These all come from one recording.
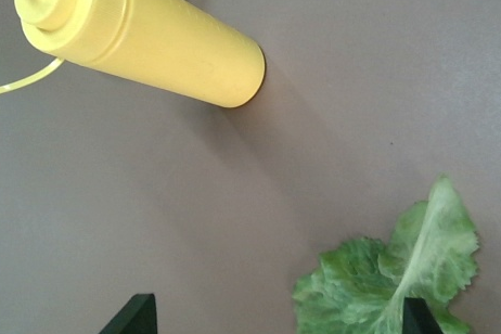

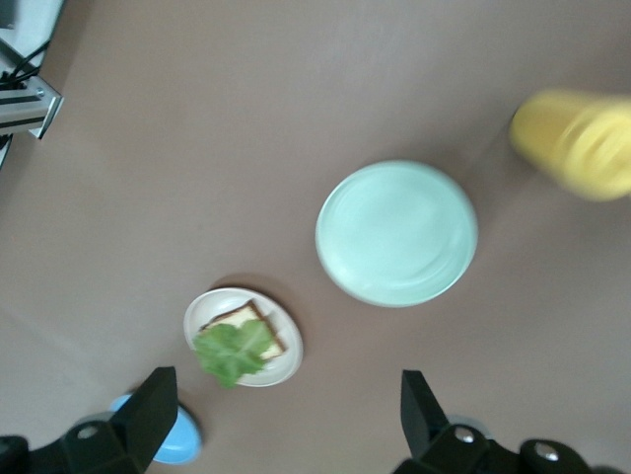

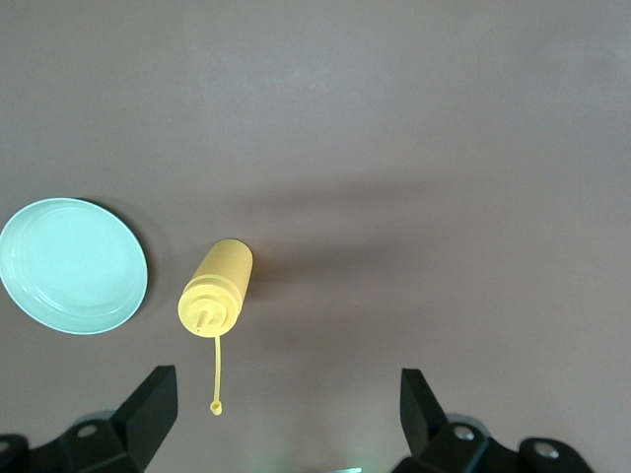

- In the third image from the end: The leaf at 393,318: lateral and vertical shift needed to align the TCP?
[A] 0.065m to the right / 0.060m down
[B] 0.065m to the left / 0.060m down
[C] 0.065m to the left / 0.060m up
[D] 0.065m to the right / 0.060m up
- A
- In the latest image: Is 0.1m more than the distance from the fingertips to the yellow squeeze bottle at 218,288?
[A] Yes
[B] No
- B
